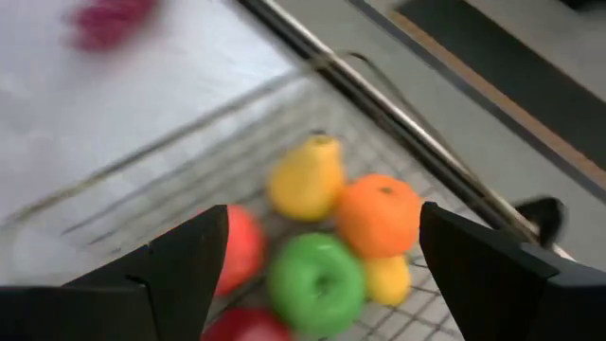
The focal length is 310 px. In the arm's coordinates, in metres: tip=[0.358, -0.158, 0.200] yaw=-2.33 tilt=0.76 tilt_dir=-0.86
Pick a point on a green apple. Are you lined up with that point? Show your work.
Green apple: at (314, 278)
Spot straight below the gripper: (298, 263)
Error right in the image ≈ 0.012 m
Error up in the image ≈ -0.010 m
Image right, in the arm's axes = (cos(yaw), sin(yaw)) = (cos(-2.33), sin(-2.33)) = (-0.688, -0.725)
Image up, in the arm's axes = (-sin(yaw), cos(yaw)) = (0.725, -0.688)
Move = error right * image right + error up * image up = 0.012 * (-0.688, -0.725) + (-0.010) * (0.725, -0.688) = (-0.016, -0.002) m
New position = tip + move = (0.358, -0.158) + (-0.016, -0.002) = (0.342, -0.160) m
Length of the move = sqrt((-0.016)^2 + (-0.002)^2) = 0.016 m
Lined up (within 0.02 m)? 0.016 < 0.02, so yes
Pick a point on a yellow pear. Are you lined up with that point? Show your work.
Yellow pear: at (308, 177)
Spot straight below the gripper: (298, 263)
Error right in the image ≈ 0.008 m
Error up in the image ≈ 0.070 m
Image right, in the arm's axes = (cos(yaw), sin(yaw)) = (cos(-2.33), sin(-2.33)) = (-0.688, -0.725)
Image up, in the arm's axes = (-sin(yaw), cos(yaw)) = (0.725, -0.688)
Move = error right * image right + error up * image up = 0.008 * (-0.688, -0.725) + 0.070 * (0.725, -0.688) = (0.045, -0.054) m
New position = tip + move = (0.358, -0.158) + (0.045, -0.054) = (0.403, -0.212) m
Length of the move = sqrt(0.045^2 + (-0.054)^2) = 0.070 m
Lined up (within 0.02 m)? 0.070 >= 0.02, so no
